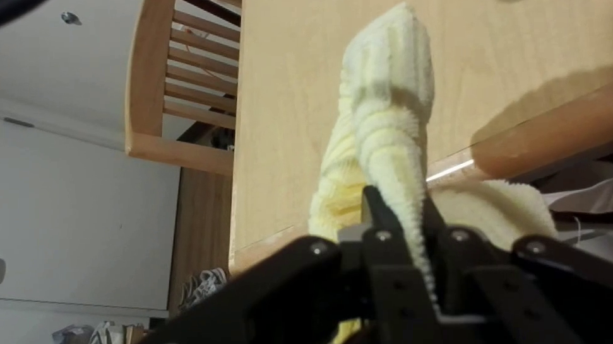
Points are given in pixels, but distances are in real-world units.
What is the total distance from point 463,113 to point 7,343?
239.5 cm

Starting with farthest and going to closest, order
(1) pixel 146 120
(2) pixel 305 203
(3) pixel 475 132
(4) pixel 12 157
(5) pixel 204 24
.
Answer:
(4) pixel 12 157, (5) pixel 204 24, (1) pixel 146 120, (2) pixel 305 203, (3) pixel 475 132

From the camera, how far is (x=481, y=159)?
1.107 feet

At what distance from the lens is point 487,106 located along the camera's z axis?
341 millimetres

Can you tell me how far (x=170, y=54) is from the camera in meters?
0.95

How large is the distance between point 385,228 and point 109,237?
2669mm

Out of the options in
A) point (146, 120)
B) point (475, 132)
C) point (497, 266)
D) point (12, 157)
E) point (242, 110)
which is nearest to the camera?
point (497, 266)

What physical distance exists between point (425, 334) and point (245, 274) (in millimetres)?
45

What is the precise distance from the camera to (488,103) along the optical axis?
0.34 metres

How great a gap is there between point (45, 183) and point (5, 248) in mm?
392

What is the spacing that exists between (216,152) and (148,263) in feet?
6.53

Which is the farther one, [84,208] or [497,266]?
[84,208]

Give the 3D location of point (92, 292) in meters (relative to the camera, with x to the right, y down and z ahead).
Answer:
(-1.088, 0.612, 2.373)

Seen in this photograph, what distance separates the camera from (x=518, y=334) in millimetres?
83

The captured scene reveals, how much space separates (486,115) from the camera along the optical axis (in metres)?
0.34

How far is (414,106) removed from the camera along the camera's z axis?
16.3 centimetres

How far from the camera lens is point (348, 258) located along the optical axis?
0.412 feet

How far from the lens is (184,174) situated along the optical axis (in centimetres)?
289.3

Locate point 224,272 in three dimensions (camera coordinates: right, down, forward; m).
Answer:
(-0.368, 0.452, 2.083)

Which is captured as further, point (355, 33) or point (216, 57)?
point (216, 57)

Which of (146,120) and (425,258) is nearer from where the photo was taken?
(425,258)

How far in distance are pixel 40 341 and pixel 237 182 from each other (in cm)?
204.7

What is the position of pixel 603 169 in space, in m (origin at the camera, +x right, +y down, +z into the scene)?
(0.216, -0.002, 0.333)
